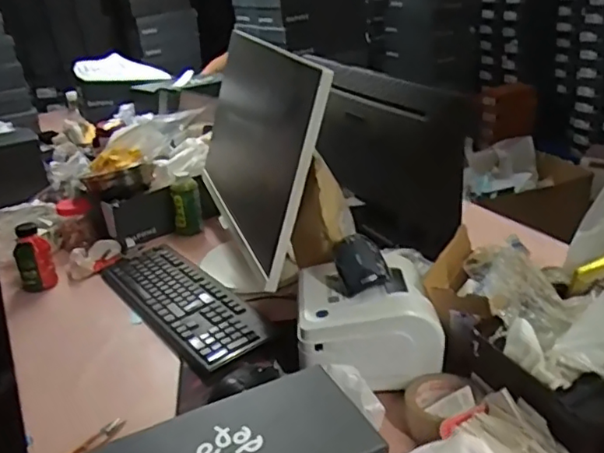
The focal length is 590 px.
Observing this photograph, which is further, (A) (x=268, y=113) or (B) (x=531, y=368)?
(A) (x=268, y=113)

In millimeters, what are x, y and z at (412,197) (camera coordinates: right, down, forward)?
(176, -46, 945)

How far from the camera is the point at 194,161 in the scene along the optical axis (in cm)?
139.8

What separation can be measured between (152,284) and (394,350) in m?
0.490

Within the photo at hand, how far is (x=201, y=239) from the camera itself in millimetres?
1282

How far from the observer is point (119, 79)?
1.799 m

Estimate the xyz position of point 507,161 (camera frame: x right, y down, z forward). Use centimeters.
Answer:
(77.9, -24.6, 226.3)

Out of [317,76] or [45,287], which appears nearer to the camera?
[317,76]

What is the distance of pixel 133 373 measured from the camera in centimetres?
89.7

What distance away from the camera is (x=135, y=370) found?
907 mm

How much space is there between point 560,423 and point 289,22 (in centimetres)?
141.4

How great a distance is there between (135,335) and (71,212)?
14.15 inches

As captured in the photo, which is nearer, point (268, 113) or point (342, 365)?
point (342, 365)

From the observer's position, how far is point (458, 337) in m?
0.808

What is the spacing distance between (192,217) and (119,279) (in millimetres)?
223

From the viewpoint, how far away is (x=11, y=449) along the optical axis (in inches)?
48.55

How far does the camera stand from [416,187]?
3.059 ft

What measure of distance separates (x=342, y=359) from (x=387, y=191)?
12.51 inches

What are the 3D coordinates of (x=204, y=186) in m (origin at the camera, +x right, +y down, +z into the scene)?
(-0.230, -0.094, 1.395)

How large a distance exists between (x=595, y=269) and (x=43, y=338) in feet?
2.831

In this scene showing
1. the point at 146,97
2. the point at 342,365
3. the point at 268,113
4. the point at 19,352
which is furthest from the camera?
the point at 146,97

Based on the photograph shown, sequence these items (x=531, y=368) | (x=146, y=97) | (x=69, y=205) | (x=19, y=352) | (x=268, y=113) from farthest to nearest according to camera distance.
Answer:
(x=146, y=97) → (x=69, y=205) → (x=268, y=113) → (x=19, y=352) → (x=531, y=368)

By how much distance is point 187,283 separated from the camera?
1.080 meters
